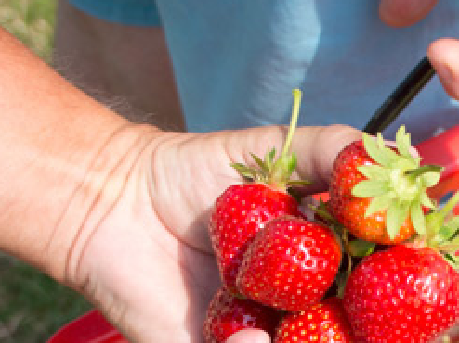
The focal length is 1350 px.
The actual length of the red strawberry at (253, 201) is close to 73 millimetres.
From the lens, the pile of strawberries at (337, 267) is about 489 millimetres away.
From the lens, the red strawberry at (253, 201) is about 494 millimetres away.
